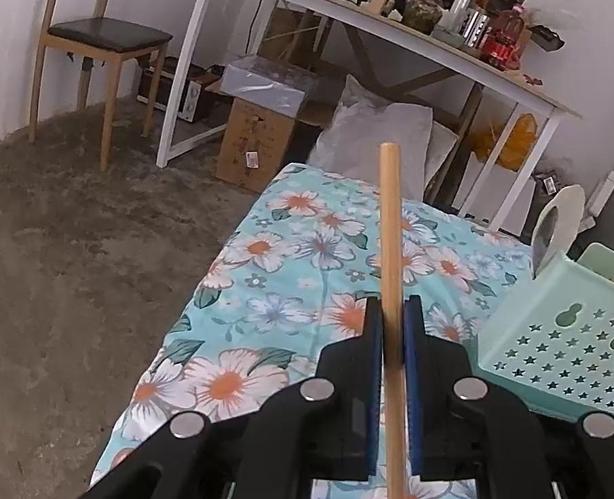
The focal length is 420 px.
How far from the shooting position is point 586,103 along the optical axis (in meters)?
1.840

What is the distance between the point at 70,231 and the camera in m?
0.990

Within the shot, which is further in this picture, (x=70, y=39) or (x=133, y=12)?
(x=133, y=12)

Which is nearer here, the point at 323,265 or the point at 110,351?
the point at 323,265

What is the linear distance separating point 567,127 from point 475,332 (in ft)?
7.093

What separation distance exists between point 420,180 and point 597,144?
1.258 meters

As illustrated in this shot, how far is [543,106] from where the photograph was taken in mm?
920

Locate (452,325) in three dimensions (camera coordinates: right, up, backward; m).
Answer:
(0.129, -0.070, -0.356)

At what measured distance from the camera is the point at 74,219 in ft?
3.379

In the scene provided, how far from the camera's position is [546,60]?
1817 millimetres

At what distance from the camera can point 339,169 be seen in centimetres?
157.3

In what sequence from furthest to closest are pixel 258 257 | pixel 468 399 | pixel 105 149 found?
pixel 105 149 → pixel 258 257 → pixel 468 399

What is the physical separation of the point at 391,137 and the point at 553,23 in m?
1.099

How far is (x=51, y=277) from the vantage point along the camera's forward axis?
849 millimetres

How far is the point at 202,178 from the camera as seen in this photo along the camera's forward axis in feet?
4.718

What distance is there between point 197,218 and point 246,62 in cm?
56.2

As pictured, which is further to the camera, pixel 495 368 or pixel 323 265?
pixel 323 265

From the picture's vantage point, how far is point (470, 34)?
123.9 centimetres

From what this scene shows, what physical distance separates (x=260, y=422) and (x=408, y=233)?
40.4 centimetres

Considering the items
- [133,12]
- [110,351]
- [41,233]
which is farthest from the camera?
[133,12]

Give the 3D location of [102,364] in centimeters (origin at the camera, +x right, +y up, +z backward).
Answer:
(-41.6, -23.2, -73.9)

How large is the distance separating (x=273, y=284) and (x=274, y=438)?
276 millimetres

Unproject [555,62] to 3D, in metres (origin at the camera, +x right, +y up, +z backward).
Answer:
(1.324, 1.017, -1.804)
